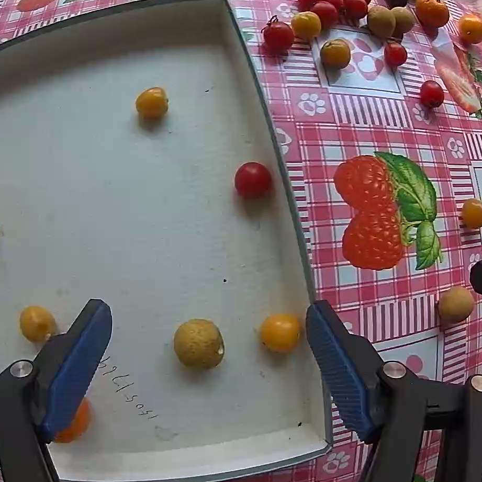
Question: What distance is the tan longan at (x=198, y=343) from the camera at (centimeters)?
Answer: 15.2

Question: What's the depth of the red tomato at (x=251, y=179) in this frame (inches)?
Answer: 7.0

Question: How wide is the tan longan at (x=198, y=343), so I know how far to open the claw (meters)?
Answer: 0.026

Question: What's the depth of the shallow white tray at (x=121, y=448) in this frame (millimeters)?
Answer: 161

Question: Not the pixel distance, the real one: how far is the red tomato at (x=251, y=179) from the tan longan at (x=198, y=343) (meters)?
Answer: 0.092

